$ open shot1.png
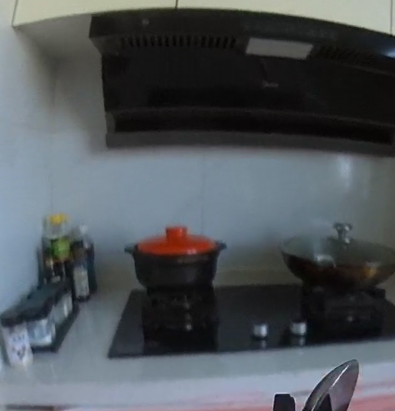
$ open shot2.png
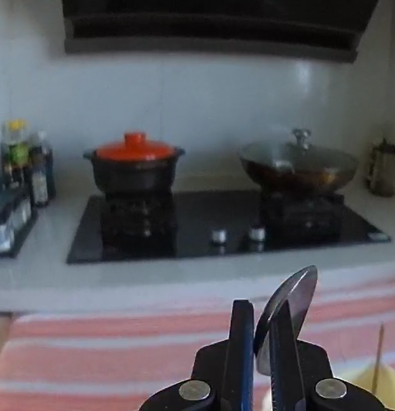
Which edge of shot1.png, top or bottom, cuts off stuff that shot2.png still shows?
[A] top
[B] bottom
[B] bottom
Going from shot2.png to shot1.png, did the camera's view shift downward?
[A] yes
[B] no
[B] no
